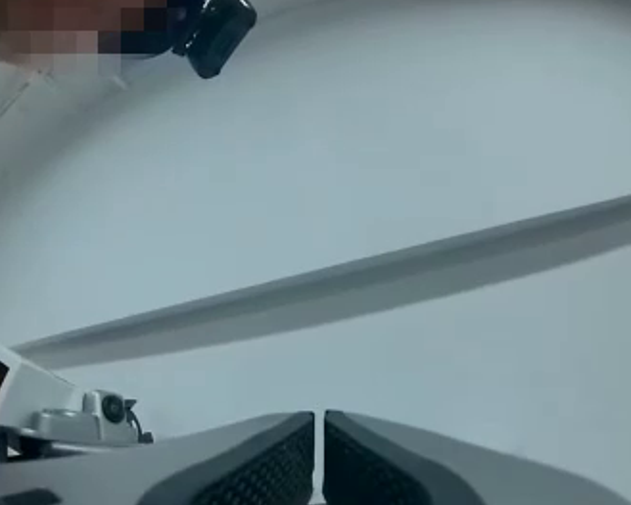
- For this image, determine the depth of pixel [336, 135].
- About 107.8 cm
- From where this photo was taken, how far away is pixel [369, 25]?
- About 126.3 cm
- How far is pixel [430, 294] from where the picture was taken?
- About 95.1 cm
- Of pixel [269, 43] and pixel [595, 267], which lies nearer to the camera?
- Pixel [595, 267]
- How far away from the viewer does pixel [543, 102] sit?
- About 91.8 cm
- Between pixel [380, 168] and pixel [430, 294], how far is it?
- About 47.8 cm
